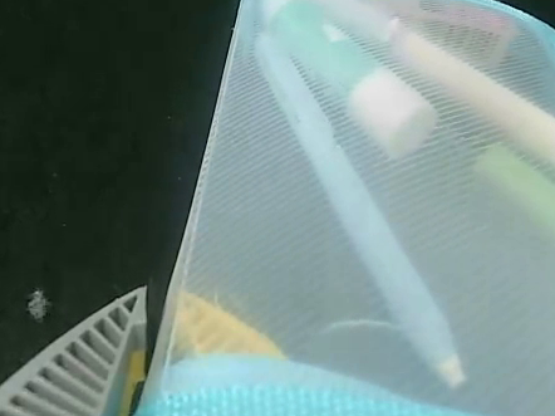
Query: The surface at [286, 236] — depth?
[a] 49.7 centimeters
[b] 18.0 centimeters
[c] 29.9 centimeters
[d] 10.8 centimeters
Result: [b]
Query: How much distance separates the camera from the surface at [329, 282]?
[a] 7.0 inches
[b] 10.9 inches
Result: [a]
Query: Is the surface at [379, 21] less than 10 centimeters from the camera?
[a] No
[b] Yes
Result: [a]
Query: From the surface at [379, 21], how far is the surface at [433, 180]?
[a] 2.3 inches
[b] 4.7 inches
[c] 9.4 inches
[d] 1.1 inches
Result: [a]
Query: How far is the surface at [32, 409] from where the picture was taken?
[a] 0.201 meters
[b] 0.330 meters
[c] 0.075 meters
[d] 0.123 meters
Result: [c]
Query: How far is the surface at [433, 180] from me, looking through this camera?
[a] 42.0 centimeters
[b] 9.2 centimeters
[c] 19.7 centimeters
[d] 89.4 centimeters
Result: [c]
